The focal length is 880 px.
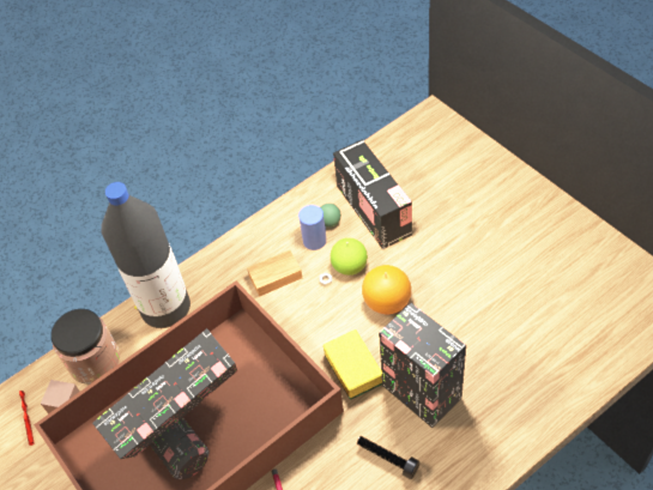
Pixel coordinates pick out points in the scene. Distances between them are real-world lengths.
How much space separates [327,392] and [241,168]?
4.360 feet

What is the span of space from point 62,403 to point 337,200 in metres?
0.591

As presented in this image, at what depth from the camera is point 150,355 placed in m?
1.377

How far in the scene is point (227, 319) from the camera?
57.55 inches

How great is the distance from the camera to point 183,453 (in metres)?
1.261

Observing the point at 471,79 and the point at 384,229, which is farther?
the point at 471,79

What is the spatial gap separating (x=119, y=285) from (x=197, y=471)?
113.8 cm

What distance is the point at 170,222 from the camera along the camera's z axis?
8.096ft

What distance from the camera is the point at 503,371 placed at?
1.370 m

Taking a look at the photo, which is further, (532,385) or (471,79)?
(471,79)

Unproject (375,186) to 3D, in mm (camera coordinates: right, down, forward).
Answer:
(82, -99, 1485)

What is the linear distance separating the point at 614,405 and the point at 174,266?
1005 mm

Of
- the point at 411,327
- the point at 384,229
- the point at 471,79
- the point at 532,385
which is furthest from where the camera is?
the point at 471,79

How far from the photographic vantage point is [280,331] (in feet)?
4.453

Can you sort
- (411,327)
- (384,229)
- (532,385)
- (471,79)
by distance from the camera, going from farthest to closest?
(471,79) > (384,229) > (532,385) > (411,327)

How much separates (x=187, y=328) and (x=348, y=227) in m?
0.347

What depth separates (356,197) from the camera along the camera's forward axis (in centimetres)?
152.7

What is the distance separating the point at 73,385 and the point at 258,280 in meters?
0.342

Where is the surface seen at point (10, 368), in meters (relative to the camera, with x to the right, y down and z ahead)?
(-0.812, 0.317, 2.228)

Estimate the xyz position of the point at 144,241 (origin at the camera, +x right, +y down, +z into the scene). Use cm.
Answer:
(-26.7, -0.5, 128.2)

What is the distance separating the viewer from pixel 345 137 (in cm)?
260.2

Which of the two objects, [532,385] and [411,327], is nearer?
[411,327]

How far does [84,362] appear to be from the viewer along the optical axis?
135.3 cm
